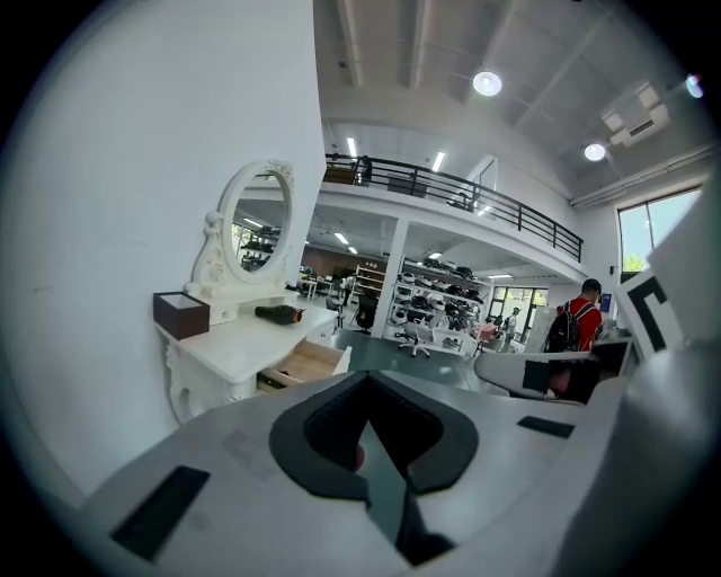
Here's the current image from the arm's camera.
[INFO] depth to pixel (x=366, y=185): 3.3 m.
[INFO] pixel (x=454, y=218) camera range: 2.9 m.
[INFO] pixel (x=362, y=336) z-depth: 3.1 m.
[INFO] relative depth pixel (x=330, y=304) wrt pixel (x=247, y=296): 2.8 m.
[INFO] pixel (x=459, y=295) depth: 3.2 m.
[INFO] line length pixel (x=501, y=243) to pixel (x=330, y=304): 3.8 m.
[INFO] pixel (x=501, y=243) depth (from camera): 2.9 m.
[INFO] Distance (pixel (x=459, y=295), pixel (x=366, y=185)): 3.0 m.
